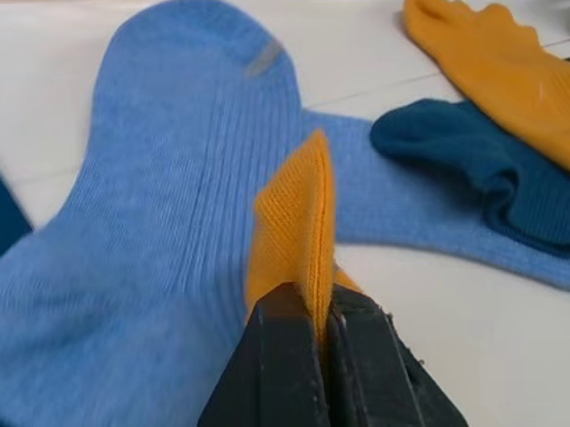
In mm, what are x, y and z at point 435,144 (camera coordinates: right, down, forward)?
(55, -25, 206)

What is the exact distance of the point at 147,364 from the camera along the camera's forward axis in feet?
0.411

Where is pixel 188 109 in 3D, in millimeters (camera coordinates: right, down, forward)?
(-35, -38, 201)

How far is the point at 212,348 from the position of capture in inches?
5.27

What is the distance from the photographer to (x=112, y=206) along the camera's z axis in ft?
0.531

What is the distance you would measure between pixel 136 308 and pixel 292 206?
0.194 feet

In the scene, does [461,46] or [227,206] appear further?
[461,46]

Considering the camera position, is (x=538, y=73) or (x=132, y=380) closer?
(x=132, y=380)

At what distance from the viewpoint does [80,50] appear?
0.252 m

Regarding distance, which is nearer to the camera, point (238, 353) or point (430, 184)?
point (238, 353)

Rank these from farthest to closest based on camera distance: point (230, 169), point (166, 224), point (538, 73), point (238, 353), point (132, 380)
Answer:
1. point (538, 73)
2. point (230, 169)
3. point (166, 224)
4. point (132, 380)
5. point (238, 353)

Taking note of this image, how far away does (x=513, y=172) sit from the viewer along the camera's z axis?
191 millimetres

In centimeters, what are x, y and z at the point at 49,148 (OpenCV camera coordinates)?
(-8.3, -2.3, 19.1)

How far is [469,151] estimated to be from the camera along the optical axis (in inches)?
7.74

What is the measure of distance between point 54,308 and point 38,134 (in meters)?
0.089

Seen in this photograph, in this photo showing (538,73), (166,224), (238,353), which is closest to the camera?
(238,353)

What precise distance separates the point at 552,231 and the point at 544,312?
0.036 meters

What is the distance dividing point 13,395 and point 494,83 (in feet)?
0.872

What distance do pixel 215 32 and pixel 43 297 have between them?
15.7 centimetres

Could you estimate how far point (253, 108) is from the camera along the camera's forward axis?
0.219 metres

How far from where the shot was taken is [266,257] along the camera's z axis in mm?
111

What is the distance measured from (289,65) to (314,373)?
0.203m

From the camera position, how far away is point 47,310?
0.423ft
